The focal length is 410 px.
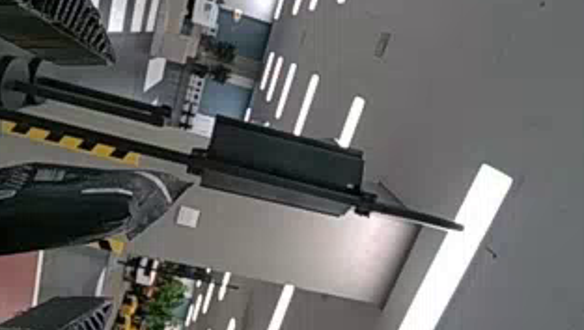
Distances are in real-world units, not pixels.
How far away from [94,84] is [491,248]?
343.4 cm

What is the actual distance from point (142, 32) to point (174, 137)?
326.1 centimetres

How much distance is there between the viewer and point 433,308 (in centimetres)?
241.4

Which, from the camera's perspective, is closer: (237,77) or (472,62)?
(472,62)

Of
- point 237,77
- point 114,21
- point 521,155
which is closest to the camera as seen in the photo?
point 521,155

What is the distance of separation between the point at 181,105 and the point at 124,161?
914.0 centimetres

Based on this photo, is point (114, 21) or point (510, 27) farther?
point (114, 21)

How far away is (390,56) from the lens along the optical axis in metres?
3.987

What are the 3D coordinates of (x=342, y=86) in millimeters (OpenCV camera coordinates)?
(613, -971, 5124)

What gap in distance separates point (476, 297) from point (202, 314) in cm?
812.5

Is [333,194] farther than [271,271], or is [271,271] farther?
[271,271]

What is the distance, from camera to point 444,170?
2.716m

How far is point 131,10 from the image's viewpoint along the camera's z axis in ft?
14.038

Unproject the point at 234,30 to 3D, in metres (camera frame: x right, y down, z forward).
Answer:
(-1.591, -3.649, 11.015)

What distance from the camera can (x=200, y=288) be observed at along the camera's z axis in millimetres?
9262

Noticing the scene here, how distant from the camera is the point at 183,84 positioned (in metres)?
10.929

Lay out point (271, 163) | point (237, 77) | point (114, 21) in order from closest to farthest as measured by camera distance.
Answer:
point (271, 163), point (114, 21), point (237, 77)

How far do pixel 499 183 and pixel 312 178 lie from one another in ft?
3.564

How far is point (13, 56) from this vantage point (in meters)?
2.076

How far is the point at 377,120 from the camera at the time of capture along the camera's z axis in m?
3.886

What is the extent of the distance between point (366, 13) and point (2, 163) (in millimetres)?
4166

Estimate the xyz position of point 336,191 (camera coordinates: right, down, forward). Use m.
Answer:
(0.196, 0.118, 1.826)

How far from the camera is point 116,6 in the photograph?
373.3 centimetres
